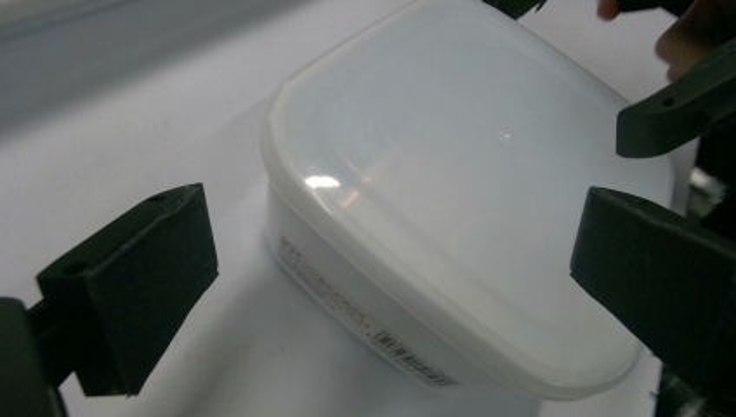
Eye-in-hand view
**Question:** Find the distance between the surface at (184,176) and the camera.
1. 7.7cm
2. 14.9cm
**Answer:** 2

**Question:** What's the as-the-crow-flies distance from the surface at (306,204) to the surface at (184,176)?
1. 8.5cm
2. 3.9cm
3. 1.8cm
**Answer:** 1

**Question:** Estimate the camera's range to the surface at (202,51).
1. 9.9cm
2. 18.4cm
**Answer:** 2

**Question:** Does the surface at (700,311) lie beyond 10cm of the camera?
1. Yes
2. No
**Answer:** 2

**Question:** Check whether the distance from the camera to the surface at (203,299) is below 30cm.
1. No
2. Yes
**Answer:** 2

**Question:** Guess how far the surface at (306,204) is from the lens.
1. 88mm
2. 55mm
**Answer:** 1

